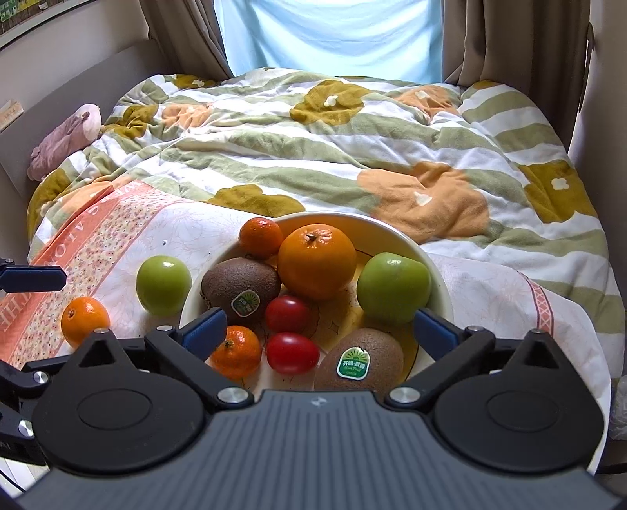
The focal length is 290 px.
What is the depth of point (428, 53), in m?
1.068
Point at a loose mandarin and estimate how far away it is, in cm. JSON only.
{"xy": [86, 320], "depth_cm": 20.9}
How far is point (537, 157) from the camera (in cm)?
61.1
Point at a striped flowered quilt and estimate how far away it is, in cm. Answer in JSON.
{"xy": [313, 157], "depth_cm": 71.7}
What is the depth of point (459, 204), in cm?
52.6
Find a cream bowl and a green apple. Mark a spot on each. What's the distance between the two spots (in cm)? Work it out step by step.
Cream bowl: pixel (391, 230), depth ~ 24.0 cm
Green apple: pixel (393, 289), depth ~ 19.0 cm
Difference across the image ~ 4.2 cm
Depth difference = 24.0 - 19.0 = 5.0 cm
Total distance = sqrt(difference across the image**2 + depth difference**2) = sqrt(4.2**2 + 5.0**2) = 6.5 cm
